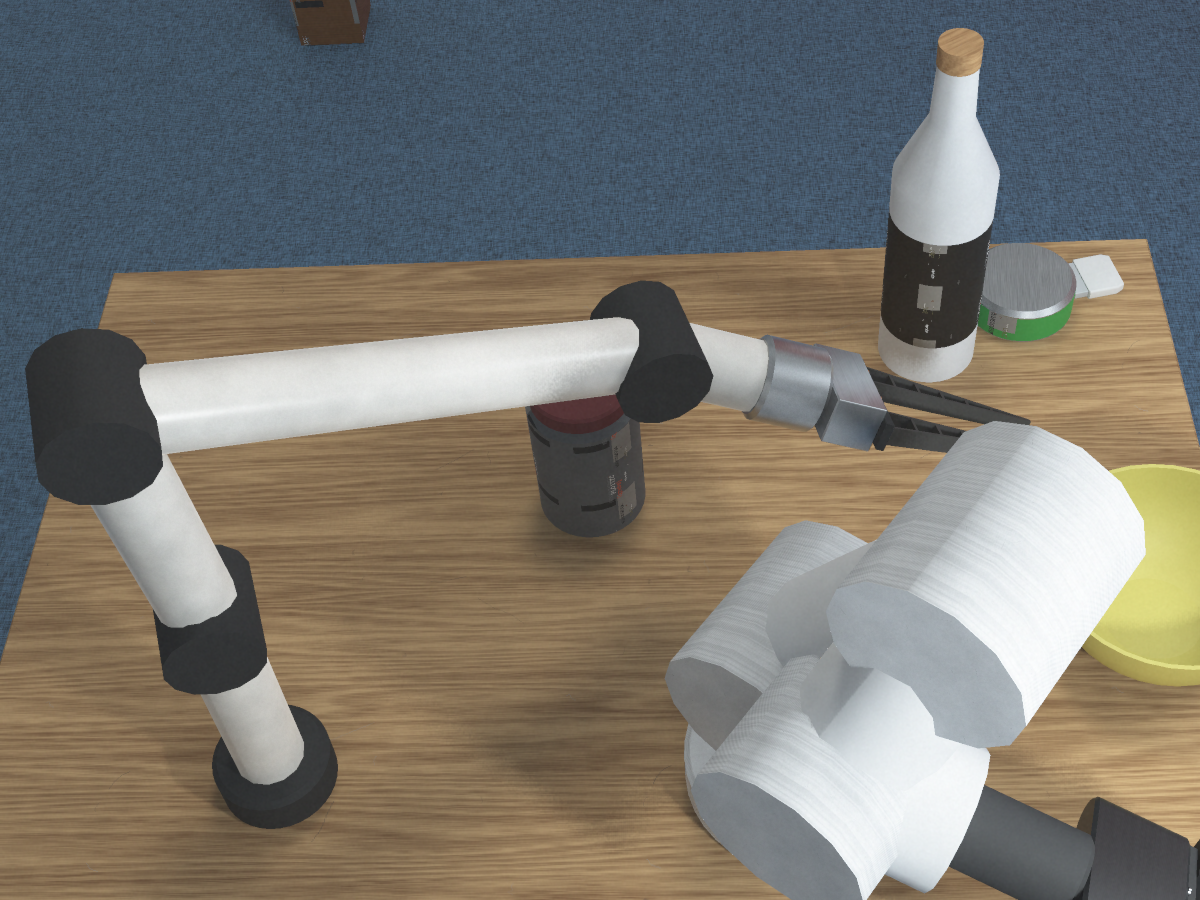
Q1. Please estimate how far the bottle near 939,225 lies from the jar near 587,464.
A1. 0.30 metres

Q2. How far is the point at 144,290 beyond the jar near 587,464 as seen from the camera?
A2. 0.28 metres

Q3. How far off is the bottle near 939,225 from whoever took this picture?
A3. 1.19 metres

Q4. Could you check if the plug near 1096,277 is closer to the camera than 0.6 metres? Return a boolean.
A4. false

Q5. Tell me the distance from the viewpoint to the can near 1026,293.
A5. 1.33 metres

Q6. Which of these two is further from the camera: the point at 494,817, the point at 1132,413?
A6. the point at 1132,413

Q7. Estimate how far from the lens the point at 704,757 is.
A7. 1.09 metres

